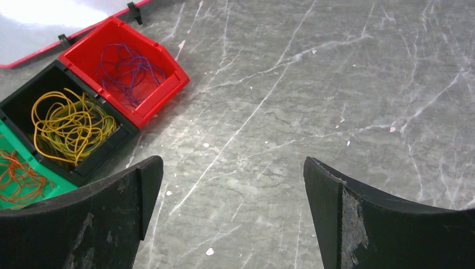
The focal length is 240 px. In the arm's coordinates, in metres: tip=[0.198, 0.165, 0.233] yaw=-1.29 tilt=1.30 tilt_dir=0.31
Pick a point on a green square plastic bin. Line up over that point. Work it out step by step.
Green square plastic bin: at (12, 140)
Going straight down, the gripper lands at: (253, 210)
Offset right in the image: about -0.339 m
Offset up in the image: about 0.088 m
Image right, in the arm's axes = (cos(yaw), sin(yaw)) = (cos(-1.29), sin(-1.29)) = (0.277, -0.961)
Image up, in the arm's axes = (-sin(yaw), cos(yaw)) = (0.961, 0.277)
Move = offset right * image right + offset up * image up = -0.339 * (0.277, -0.961) + 0.088 * (0.961, 0.277) = (-0.009, 0.350) m
Target = tip + move = (0.198, 0.165) + (-0.009, 0.350) = (0.189, 0.515) m
Distance to move = sqrt((-0.009)^2 + 0.350^2) = 0.350 m
Lined up before moving (within 0.02 m)? 0.350 >= 0.02, so no
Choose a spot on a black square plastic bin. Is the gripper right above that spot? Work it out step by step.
Black square plastic bin: at (56, 78)
Going straight down, the gripper lands at: (253, 210)
Offset right in the image: about -0.326 m
Offset up in the image: about 0.209 m
Image right, in the arm's axes = (cos(yaw), sin(yaw)) = (cos(-1.29), sin(-1.29)) = (0.277, -0.961)
Image up, in the arm's axes = (-sin(yaw), cos(yaw)) = (0.961, 0.277)
Move = offset right * image right + offset up * image up = -0.326 * (0.277, -0.961) + 0.209 * (0.961, 0.277) = (0.111, 0.371) m
Target = tip + move = (0.198, 0.165) + (0.111, 0.371) = (0.309, 0.536) m
Distance to move = sqrt(0.111^2 + 0.371^2) = 0.387 m
Lined up (within 0.02 m)? 0.387 >= 0.02, so no
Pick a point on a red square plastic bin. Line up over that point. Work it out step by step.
Red square plastic bin: at (79, 58)
Going straight down, the gripper lands at: (253, 210)
Offset right in the image: about -0.296 m
Offset up in the image: about 0.248 m
Image right, in the arm's axes = (cos(yaw), sin(yaw)) = (cos(-1.29), sin(-1.29)) = (0.277, -0.961)
Image up, in the arm's axes = (-sin(yaw), cos(yaw)) = (0.961, 0.277)
Move = offset right * image right + offset up * image up = -0.296 * (0.277, -0.961) + 0.248 * (0.961, 0.277) = (0.156, 0.353) m
Target = tip + move = (0.198, 0.165) + (0.156, 0.353) = (0.354, 0.518) m
Distance to move = sqrt(0.156^2 + 0.353^2) = 0.386 m
Lined up before moving (within 0.02 m)? 0.386 >= 0.02, so no
